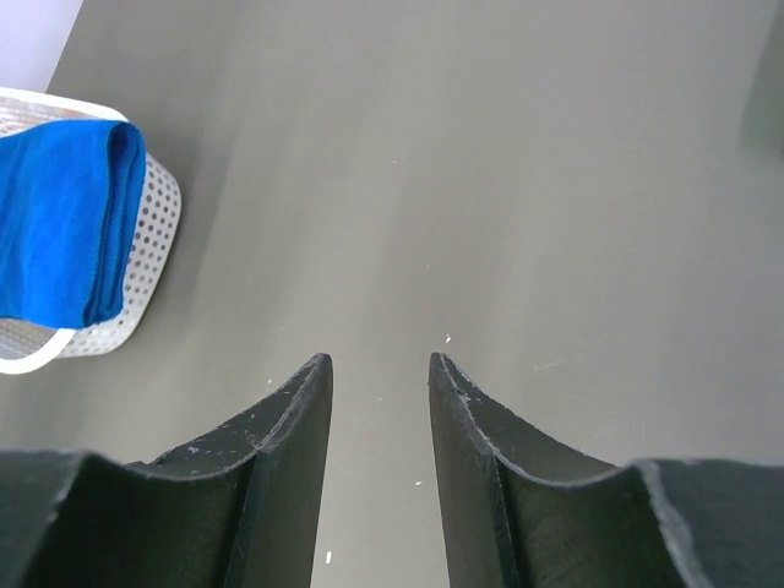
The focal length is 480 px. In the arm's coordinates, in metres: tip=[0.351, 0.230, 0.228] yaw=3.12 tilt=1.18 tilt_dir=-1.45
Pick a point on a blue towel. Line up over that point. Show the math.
Blue towel: at (71, 174)
Spot straight below the gripper: (483, 405)
Offset right in the image ~ -0.319 m
Offset up in the image ~ 0.189 m
Image right, in the arm's axes = (cos(yaw), sin(yaw)) = (cos(3.12), sin(3.12)) = (-1.000, 0.022)
Image up, in the arm's axes = (-sin(yaw), cos(yaw)) = (-0.022, -1.000)
Move = offset right * image right + offset up * image up = -0.319 * (-1.000, 0.022) + 0.189 * (-0.022, -1.000) = (0.315, -0.196) m
New position = tip + move = (0.351, 0.230) + (0.315, -0.196) = (0.666, 0.034) m
Distance to move = sqrt(0.315**2 + (-0.196)**2) = 0.371 m
Lined up to begin with (within 0.02 m)? 0.371 >= 0.02, so no
